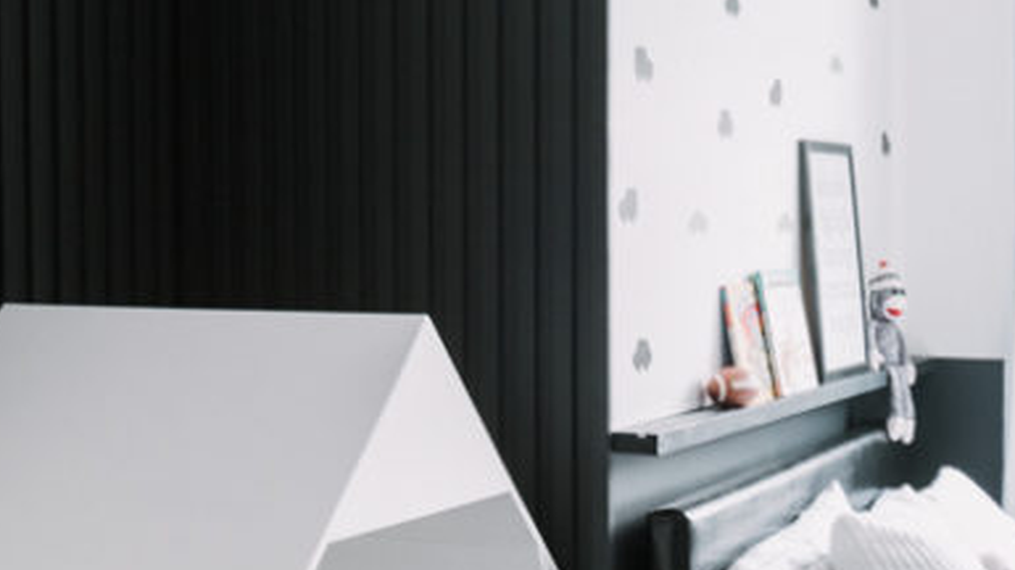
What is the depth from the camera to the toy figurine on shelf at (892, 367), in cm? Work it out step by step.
Edges: (882, 264), (904, 447)
Real span across the view: about 40.8 cm
Span in pixels = sqrt((904 - 882)^2 + (447 - 264)^2) = 184 px
Focal length: about 1860 px
Depth = focal length * real span / span in pixels = 1860 * 40.8 / 184 = 412.4 cm
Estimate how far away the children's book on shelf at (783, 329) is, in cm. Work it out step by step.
Edges: (775, 274), (798, 395)
Real span across the view: about 23.9 cm
Span in pixels = sqrt((798 - 775)^2 + (395 - 274)^2) = 123 px
Depth = focal length * real span / span in pixels = 1860 * 23.9 / 123 = 361.4 cm
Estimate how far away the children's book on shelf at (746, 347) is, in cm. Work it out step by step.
Edges: (733, 279), (755, 402)
Real span across the view: about 23.2 cm
Span in pixels = sqrt((755 - 733)^2 + (402 - 279)^2) = 125 px
Depth = focal length * real span / span in pixels = 1860 * 23.2 / 125 = 345.2 cm
